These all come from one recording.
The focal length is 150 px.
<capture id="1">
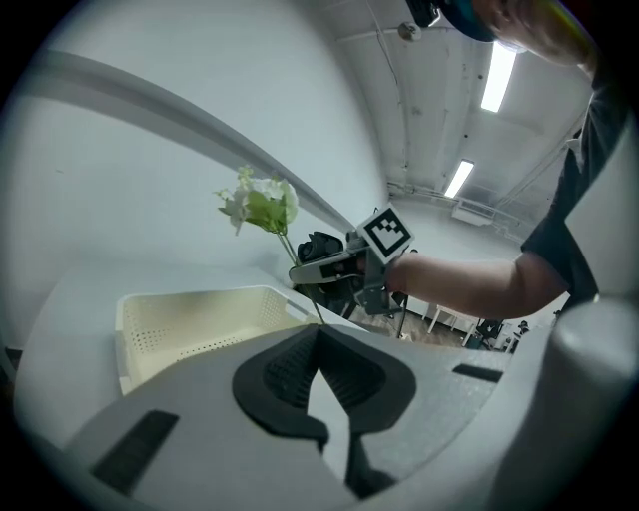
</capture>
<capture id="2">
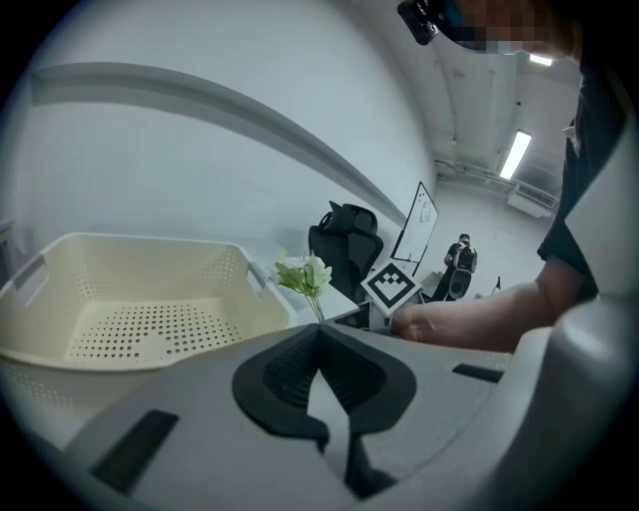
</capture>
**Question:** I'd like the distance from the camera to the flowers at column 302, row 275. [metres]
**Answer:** Along the camera's viewing axis, the flowers at column 302, row 275 are 0.30 m out.

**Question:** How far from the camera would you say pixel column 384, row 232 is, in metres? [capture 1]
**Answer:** Pixel column 384, row 232 appears at a camera distance of 0.19 m.

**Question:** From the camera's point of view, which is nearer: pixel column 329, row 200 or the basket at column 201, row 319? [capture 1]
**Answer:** Measured from the camera, the closer of pixel column 329, row 200 and the basket at column 201, row 319 is the basket at column 201, row 319.

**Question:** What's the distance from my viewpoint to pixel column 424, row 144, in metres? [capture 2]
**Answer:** The photo places pixel column 424, row 144 at a depth of 2.01 m.

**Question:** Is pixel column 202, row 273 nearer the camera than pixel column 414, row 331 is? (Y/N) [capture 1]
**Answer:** Y

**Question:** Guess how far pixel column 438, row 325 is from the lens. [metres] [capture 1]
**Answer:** Pixel column 438, row 325 sits 3.27 m from the camera.

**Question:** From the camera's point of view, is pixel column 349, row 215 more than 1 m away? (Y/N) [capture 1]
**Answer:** Y

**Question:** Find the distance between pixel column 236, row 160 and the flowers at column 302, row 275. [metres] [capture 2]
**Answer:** The vector from pixel column 236, row 160 to the flowers at column 302, row 275 has a length of 0.87 m.

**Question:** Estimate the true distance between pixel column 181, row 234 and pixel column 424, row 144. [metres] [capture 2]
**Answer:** Between pixel column 181, row 234 and pixel column 424, row 144, the distance is 3.52 m.

